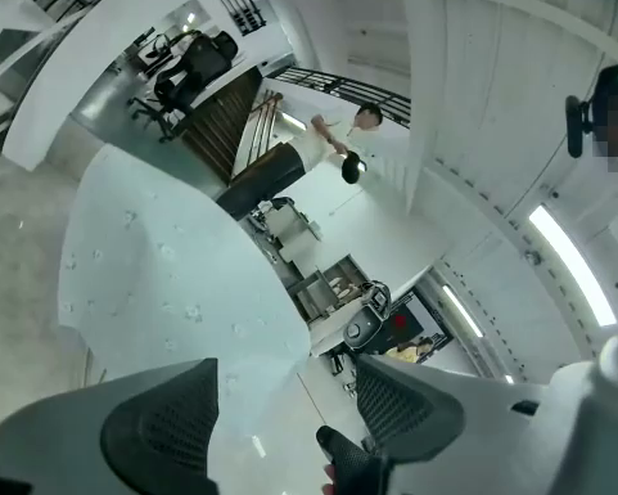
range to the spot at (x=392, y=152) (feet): 9.1
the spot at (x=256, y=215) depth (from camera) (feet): 10.2
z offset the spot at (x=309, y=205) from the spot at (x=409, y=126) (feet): 4.0
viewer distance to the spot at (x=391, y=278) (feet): 10.1
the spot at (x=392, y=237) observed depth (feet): 11.0
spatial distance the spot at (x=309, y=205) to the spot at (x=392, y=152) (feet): 6.4
